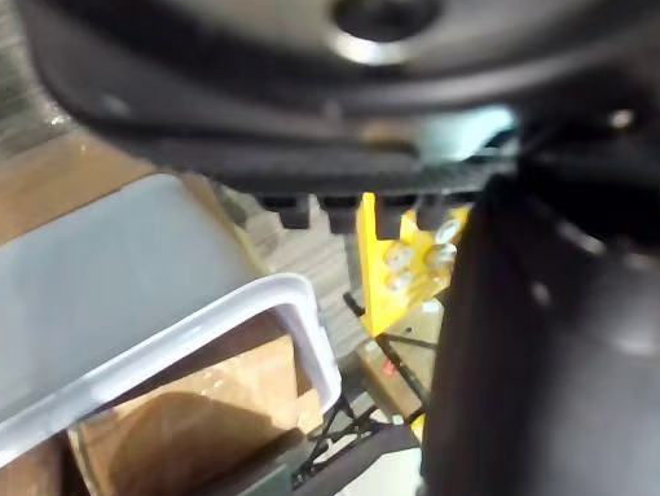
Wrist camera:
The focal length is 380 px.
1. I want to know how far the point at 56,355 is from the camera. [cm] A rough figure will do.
38cm
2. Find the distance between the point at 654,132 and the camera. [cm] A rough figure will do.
5cm
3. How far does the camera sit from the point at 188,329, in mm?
373mm
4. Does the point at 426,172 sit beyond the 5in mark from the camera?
No
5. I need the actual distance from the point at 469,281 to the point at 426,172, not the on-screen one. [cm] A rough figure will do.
2cm
